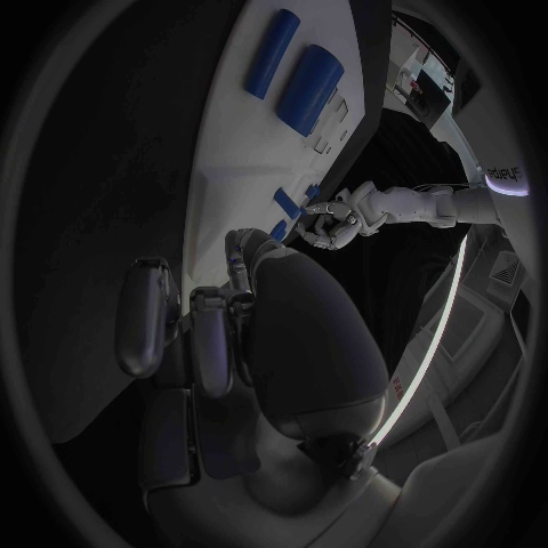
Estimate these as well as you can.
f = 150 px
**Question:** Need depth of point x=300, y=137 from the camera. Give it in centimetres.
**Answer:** approximately 16.2 centimetres

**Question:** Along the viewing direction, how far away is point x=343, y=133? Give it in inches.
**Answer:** approximately 8.8 inches

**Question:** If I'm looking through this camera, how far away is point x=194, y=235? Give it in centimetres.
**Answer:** approximately 12.1 centimetres

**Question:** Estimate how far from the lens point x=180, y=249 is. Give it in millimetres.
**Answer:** approximately 136 millimetres

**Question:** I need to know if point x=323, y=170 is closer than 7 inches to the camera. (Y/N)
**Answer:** N

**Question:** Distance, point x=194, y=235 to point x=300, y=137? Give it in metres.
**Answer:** approximately 0.156 metres

